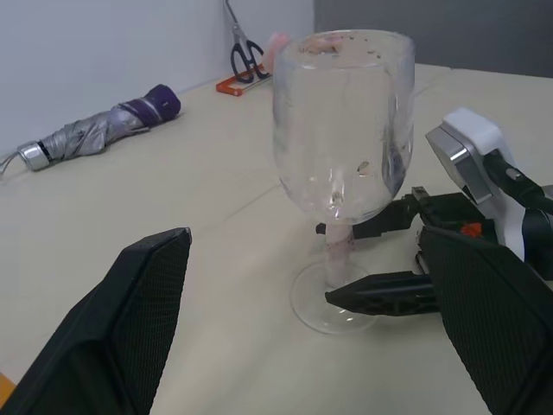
distance camera pixel 341,164
(Unit: cm) Number only. Answer: 15.9
Pixel 234,323 is it farther from camera than pixel 403,162? (Y/N) Answer: Y
Which sits further from the lens, pixel 11,372 or pixel 201,92? Answer: pixel 201,92
How far does the camera sit from pixel 495,189, in cm? Number only. Answer: 18.4
Give me the range from the camera to pixel 98,302. (Unit: cm) Number only. Answer: 6.2
